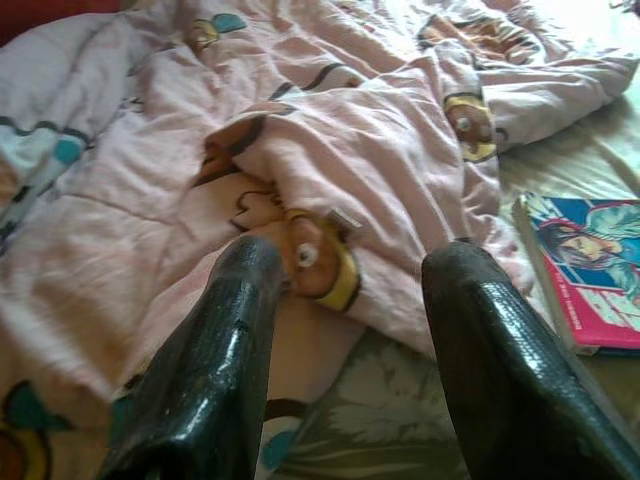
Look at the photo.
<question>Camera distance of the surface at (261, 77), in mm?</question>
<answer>500 millimetres</answer>
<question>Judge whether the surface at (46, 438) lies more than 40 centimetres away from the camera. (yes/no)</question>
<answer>no</answer>
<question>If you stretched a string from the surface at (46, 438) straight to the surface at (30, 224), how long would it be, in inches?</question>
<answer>6.1 inches</answer>
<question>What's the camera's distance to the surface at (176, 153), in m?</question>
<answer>0.379 metres</answer>
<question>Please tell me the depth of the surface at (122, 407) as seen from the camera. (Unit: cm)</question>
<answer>22.4 centimetres</answer>
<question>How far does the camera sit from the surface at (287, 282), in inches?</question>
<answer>9.7 inches</answer>
